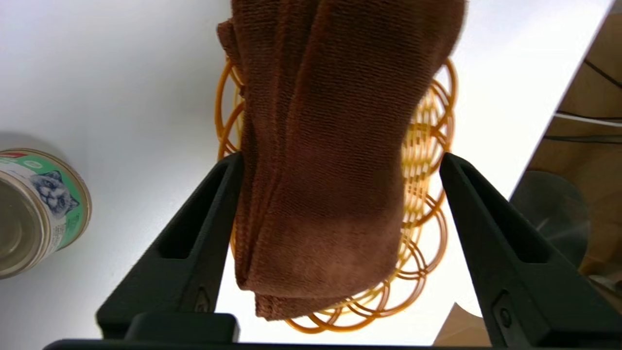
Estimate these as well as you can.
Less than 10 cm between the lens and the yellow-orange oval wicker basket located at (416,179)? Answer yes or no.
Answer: No.
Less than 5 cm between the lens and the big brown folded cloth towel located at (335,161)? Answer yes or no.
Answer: No.
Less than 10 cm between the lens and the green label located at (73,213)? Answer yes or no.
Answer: No.
